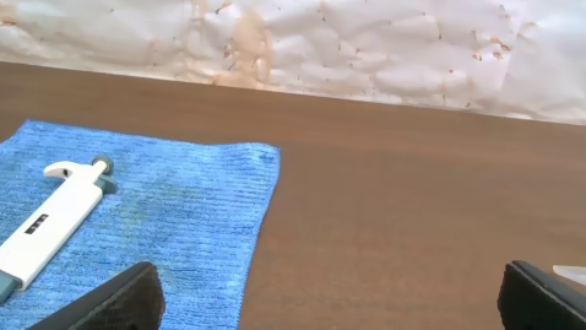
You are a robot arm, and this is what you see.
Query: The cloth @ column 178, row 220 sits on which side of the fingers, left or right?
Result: left
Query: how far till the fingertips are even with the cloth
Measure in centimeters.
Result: 20.5 centimeters
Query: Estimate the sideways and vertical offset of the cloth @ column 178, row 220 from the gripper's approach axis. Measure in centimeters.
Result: 14.1 centimeters to the left and 14.7 centimeters down
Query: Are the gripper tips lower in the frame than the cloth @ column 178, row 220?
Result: yes
